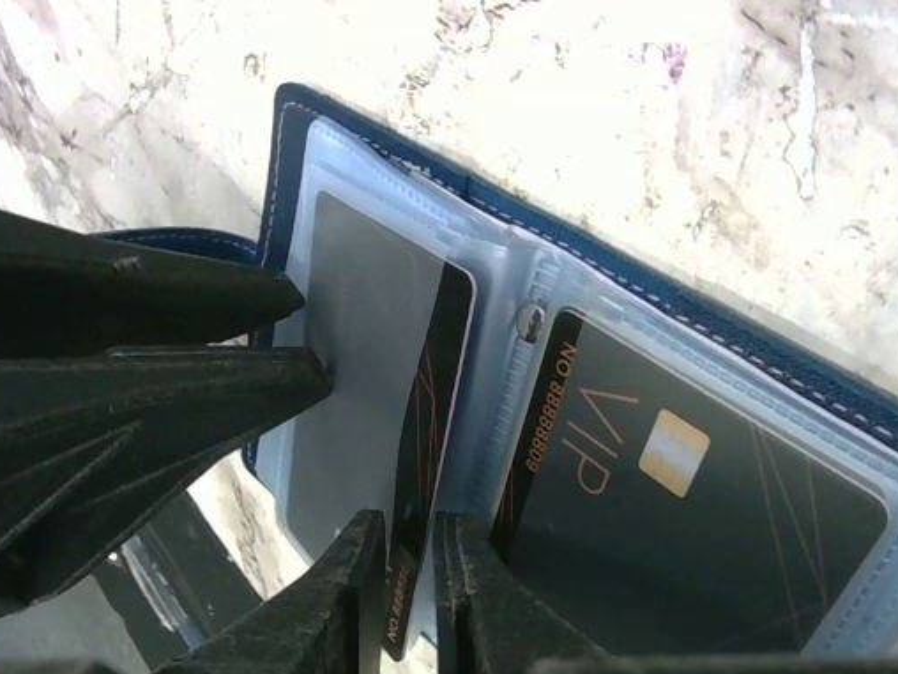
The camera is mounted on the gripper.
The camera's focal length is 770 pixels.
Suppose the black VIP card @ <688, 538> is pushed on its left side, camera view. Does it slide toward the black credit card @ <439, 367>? no
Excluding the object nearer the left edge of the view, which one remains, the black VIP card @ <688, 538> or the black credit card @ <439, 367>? the black VIP card
